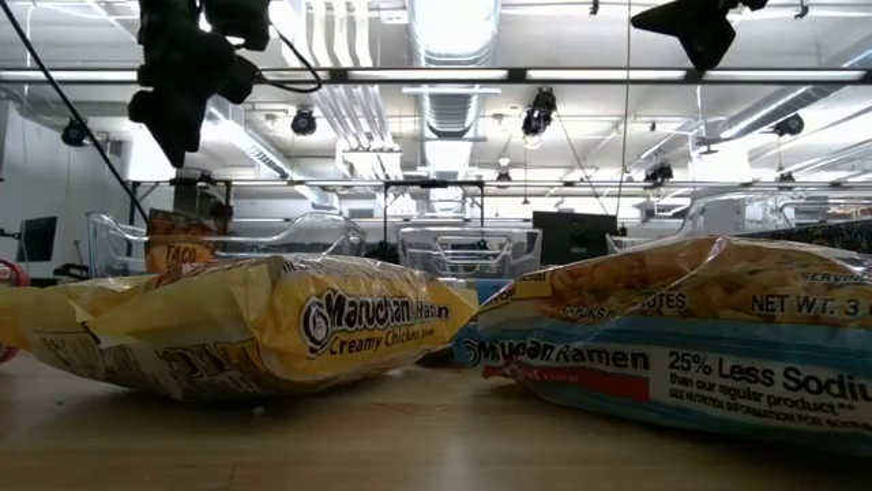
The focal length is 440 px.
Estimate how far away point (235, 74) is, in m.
0.51
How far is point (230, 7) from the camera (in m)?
0.50
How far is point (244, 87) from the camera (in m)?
0.52
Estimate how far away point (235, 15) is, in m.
0.51
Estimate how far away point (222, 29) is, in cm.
51.6
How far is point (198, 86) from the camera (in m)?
0.46
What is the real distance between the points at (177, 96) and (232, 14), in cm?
13.4
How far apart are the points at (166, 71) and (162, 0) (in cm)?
10.5
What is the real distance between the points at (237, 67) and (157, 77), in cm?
9.9
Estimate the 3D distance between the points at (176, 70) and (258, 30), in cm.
14.1
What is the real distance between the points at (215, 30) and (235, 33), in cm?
2.3
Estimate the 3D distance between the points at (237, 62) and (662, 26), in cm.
44.8
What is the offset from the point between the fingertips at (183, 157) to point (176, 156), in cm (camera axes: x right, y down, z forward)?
-1.9, -0.5, 2.0
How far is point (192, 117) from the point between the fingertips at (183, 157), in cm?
4.8
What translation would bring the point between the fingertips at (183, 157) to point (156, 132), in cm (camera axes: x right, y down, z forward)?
-3.7, -3.0, 1.3
